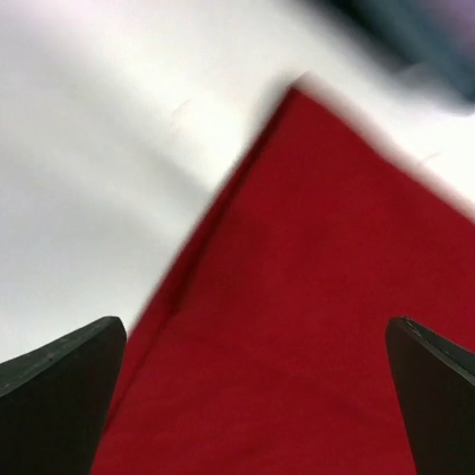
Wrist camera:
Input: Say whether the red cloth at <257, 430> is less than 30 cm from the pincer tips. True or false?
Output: true
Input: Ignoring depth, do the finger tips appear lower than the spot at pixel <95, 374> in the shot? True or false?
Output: false
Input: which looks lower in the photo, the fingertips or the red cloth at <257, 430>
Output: the red cloth at <257, 430>
